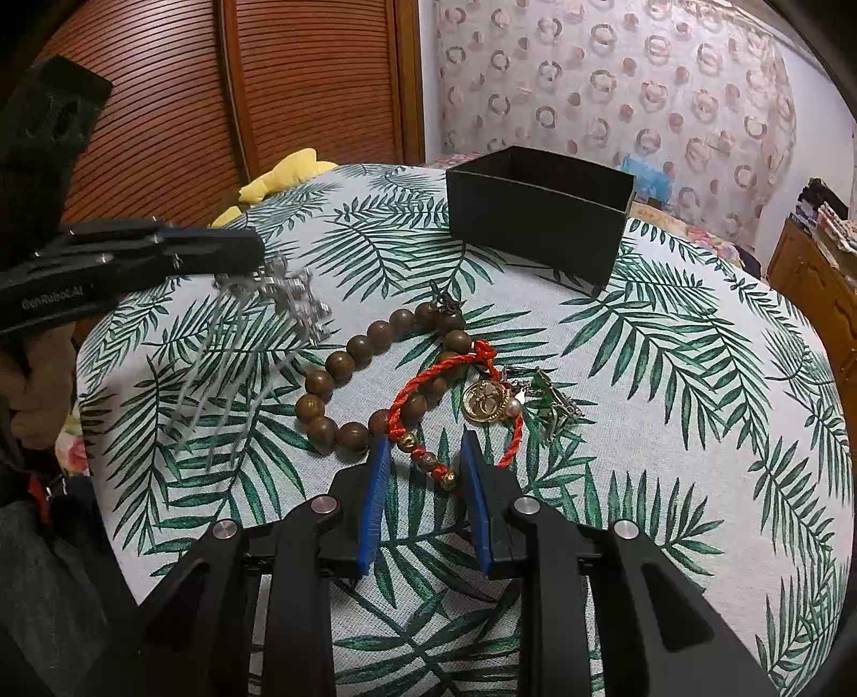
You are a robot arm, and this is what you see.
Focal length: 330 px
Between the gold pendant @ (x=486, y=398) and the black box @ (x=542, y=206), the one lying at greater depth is the black box.
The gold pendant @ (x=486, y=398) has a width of 2 centimeters.
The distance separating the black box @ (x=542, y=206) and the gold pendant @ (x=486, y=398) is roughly 13 centimeters.
